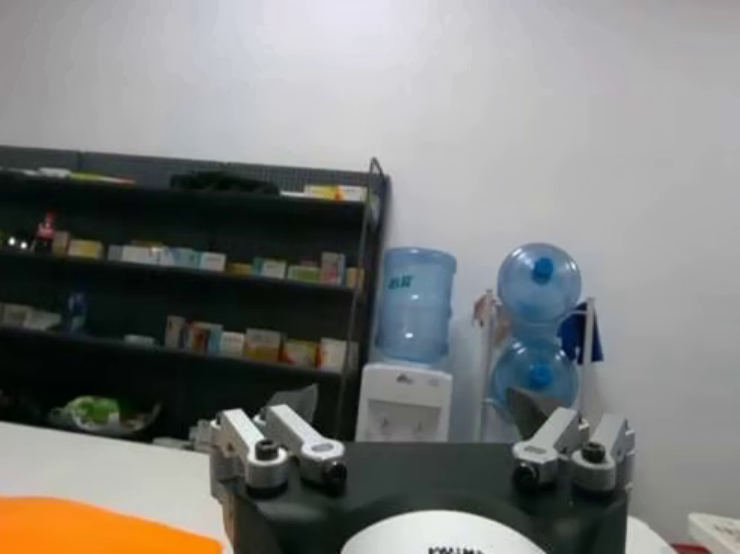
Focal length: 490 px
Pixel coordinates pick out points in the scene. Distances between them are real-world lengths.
how far the spot at [484, 434] from the spot at [448, 158]
3.7 ft.

How far is the spot at [700, 500] from me, looking through this camera?
5.7 ft.

The spot at [611, 47] — depth?
6.5 ft.

I'd like the distance from the camera to the spot at [577, 77].
6.5 ft.

Not the pixel distance, the real one: how far is the spot at [700, 500] from the spot at [467, 47]?
6.6 ft.

distance camera the spot at [496, 229]
6.5 ft.

